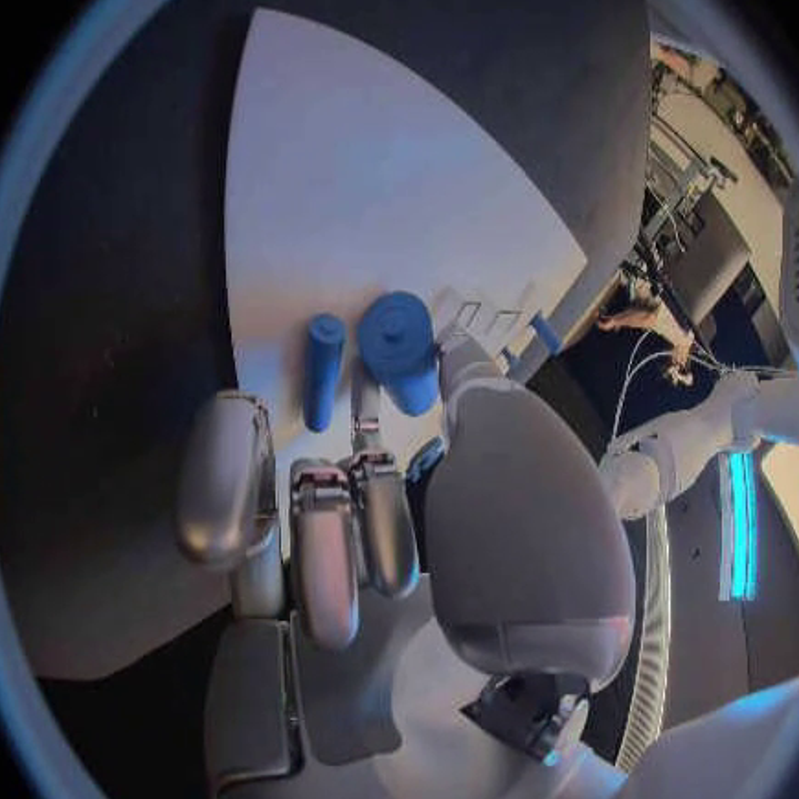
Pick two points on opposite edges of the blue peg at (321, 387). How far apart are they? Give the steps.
Real size ≈ 4.7 cm
Opposite edges: (318, 431), (327, 315)
Size in the image = sqrt((327 - 318)^2 + (431 - 315)^2) = 116 px
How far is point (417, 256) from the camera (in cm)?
10.0
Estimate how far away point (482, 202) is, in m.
0.096
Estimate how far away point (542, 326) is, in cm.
23.8
